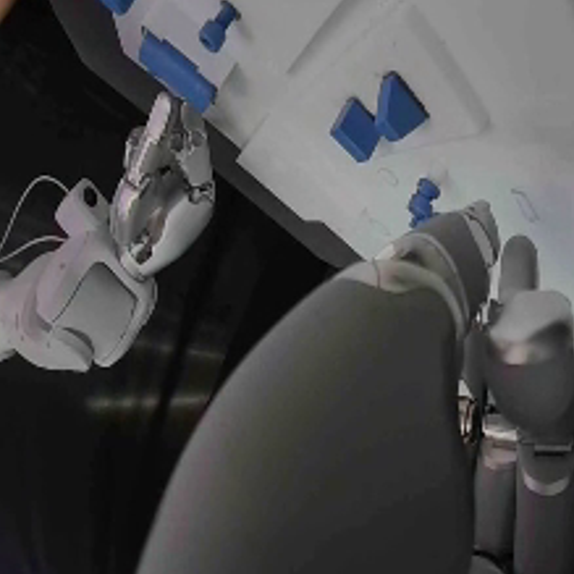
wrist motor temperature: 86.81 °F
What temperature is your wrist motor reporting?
My wrist motor is reporting 86.81 °F.
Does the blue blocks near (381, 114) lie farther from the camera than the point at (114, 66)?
no
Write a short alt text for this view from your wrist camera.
Robotic hands reach toward a pale work surface with several blue objects on it.
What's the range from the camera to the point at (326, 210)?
386 millimetres
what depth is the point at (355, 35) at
145 millimetres
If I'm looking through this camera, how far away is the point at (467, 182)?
172 millimetres
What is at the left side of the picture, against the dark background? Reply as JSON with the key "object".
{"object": "white robotic hand"}
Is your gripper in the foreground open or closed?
Partly open
